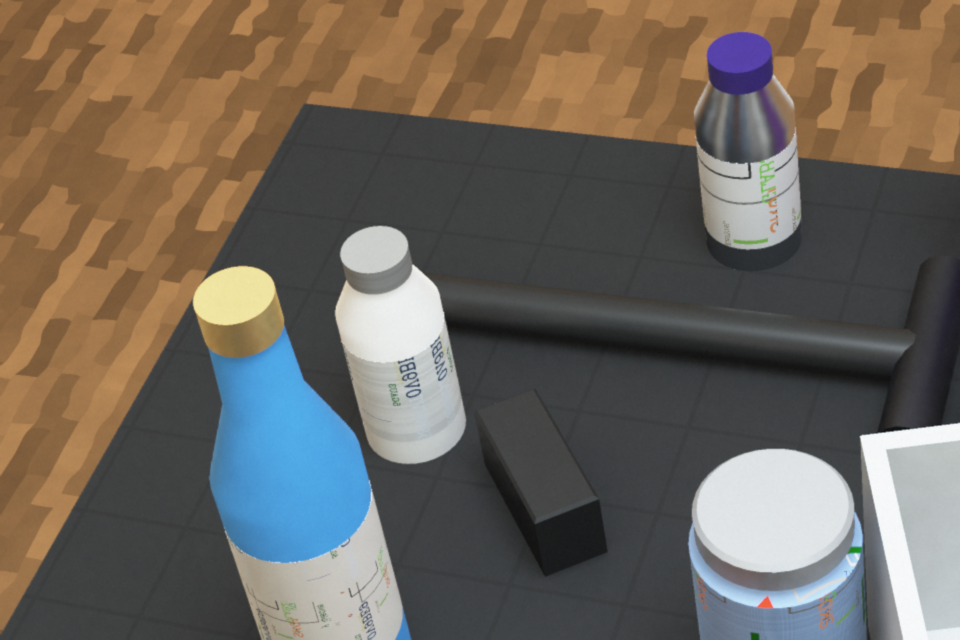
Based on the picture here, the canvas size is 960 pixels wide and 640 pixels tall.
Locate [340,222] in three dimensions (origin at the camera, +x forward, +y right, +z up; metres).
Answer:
(1.214, -0.073, 0.051)

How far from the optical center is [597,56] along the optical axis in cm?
259.6

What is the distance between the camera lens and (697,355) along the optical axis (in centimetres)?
109.8

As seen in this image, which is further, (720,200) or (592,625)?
(720,200)

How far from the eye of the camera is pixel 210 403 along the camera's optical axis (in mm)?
1134

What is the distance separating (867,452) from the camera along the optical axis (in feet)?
2.94

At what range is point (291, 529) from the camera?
889 mm

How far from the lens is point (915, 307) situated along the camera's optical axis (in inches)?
42.50

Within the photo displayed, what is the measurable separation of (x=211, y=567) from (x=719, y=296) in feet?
0.92

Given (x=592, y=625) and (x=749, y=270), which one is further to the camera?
(x=749, y=270)

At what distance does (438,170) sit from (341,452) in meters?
0.36

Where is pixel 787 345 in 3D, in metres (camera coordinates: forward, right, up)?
(1.078, 0.142, -0.012)

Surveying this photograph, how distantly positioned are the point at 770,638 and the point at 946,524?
0.311ft

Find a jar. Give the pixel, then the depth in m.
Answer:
(777, 551), 0.865 m

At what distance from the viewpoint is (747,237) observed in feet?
3.71

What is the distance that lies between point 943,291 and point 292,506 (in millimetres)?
356

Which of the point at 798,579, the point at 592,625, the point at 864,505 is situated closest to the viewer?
the point at 798,579

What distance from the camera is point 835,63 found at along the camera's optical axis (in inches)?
99.58

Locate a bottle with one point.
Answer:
(291,480)
